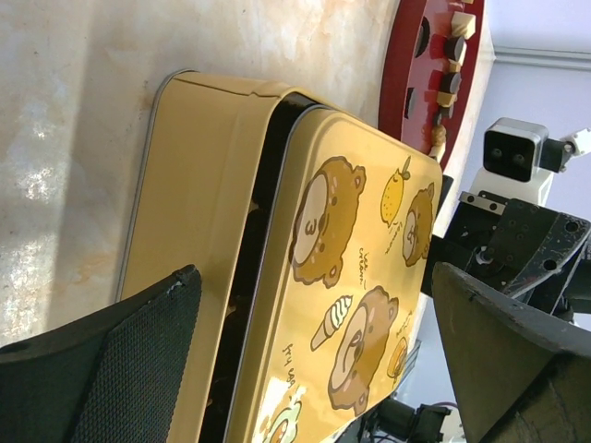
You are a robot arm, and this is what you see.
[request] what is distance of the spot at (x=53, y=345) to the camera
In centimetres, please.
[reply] I'd estimate 7.7 cm.
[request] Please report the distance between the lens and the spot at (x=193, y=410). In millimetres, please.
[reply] Around 159 mm.
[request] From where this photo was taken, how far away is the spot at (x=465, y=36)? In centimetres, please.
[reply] It's about 49.0 cm away.
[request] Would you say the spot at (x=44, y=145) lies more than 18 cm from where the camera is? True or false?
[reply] false
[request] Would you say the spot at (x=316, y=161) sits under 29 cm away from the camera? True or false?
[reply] true
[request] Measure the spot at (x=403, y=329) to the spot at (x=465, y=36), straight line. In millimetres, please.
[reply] Straight line: 393 mm.
